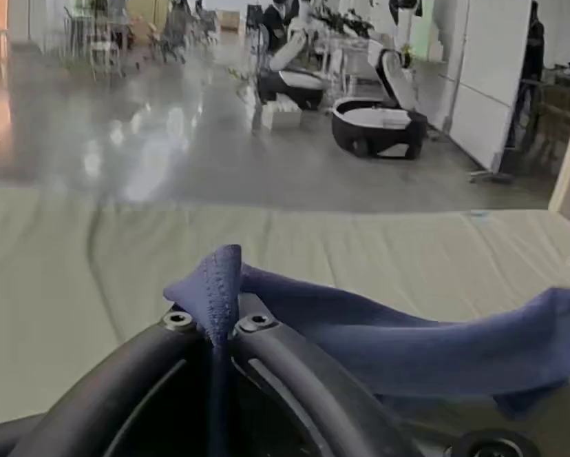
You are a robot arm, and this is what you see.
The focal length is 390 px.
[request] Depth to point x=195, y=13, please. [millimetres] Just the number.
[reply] 5900
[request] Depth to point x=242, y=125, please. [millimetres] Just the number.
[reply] 3283
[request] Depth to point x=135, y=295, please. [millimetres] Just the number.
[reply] 607
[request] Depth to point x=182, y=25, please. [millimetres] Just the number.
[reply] 5723
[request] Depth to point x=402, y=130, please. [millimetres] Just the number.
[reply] 2746
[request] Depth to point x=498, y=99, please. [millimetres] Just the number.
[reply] 2625
